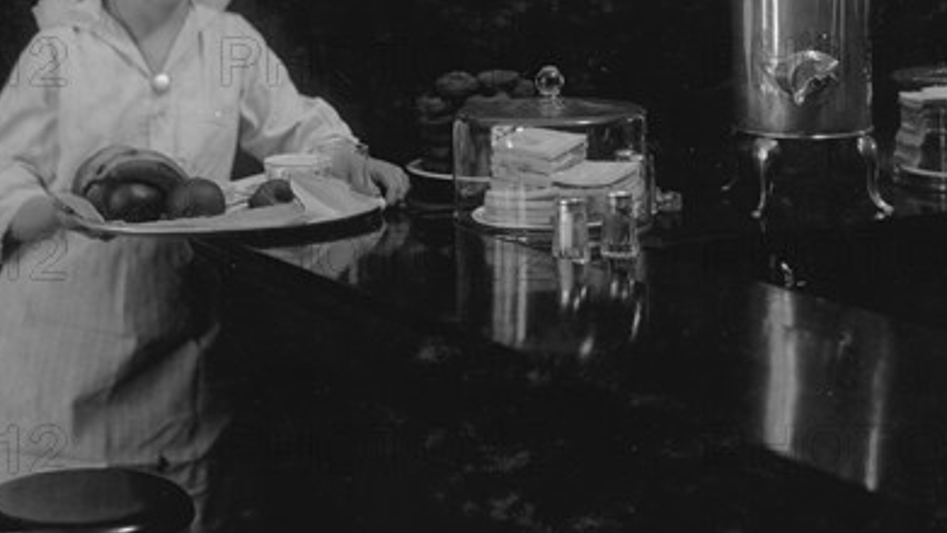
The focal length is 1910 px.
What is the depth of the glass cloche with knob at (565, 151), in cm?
320.1
